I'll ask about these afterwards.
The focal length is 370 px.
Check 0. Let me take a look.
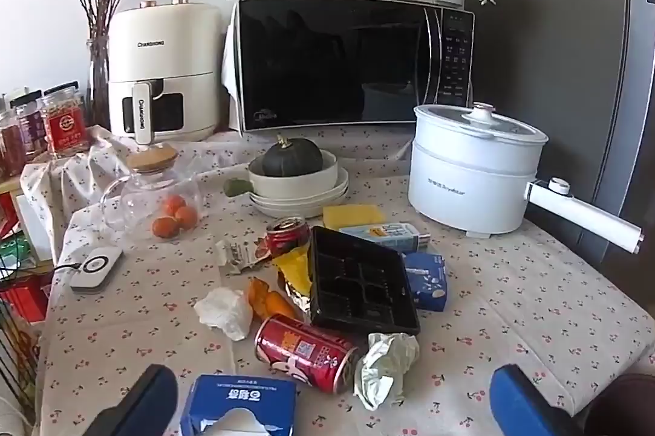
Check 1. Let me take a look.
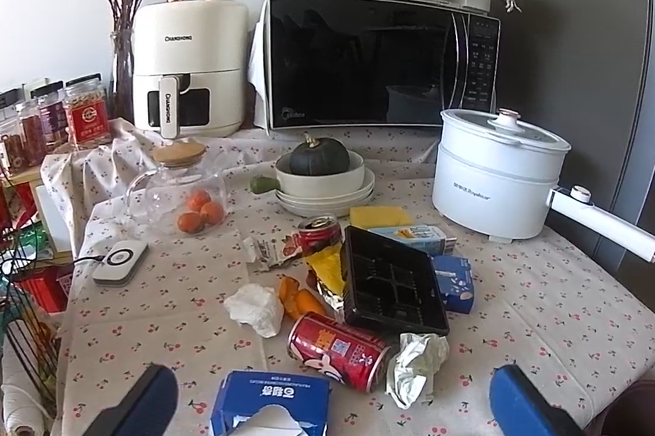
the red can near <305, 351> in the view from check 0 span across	4.8 cm
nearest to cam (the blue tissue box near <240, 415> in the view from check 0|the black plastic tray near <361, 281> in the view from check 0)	The blue tissue box
